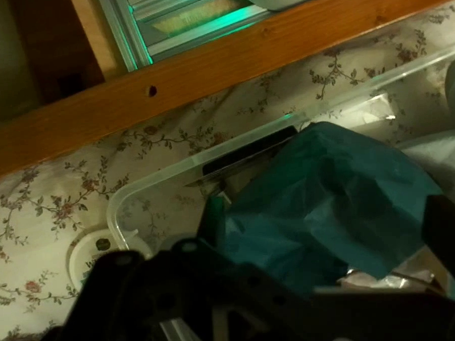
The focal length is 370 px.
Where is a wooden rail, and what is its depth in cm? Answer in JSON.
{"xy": [214, 63], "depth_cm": 48.8}
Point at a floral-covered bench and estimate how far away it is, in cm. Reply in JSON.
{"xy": [6, 281], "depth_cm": 65.3}
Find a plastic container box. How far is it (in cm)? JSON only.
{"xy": [179, 166], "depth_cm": 36.3}
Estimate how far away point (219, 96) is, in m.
0.648
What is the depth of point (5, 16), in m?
1.386
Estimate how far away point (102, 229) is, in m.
0.617
